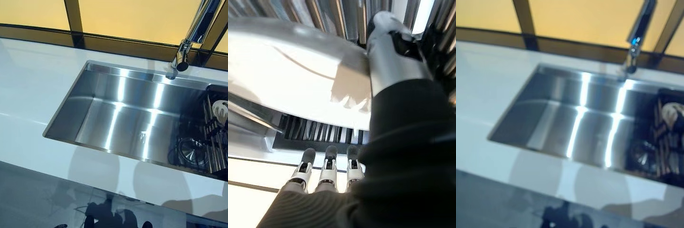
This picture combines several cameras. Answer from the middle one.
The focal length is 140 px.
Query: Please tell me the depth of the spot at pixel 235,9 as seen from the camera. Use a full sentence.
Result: The distance from the camera to the spot at pixel 235,9 is 10 centimetres.
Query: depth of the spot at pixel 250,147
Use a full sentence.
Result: Along the camera's viewing axis, the spot at pixel 250,147 is 24 centimetres out.
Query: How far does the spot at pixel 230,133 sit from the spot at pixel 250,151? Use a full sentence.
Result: Measured point to point, the spot at pixel 250,151 and the spot at pixel 230,133 are 5 centimetres apart.
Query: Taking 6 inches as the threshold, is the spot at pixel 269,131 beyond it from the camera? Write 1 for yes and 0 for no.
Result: 1
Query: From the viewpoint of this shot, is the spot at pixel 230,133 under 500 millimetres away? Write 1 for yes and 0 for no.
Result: 1
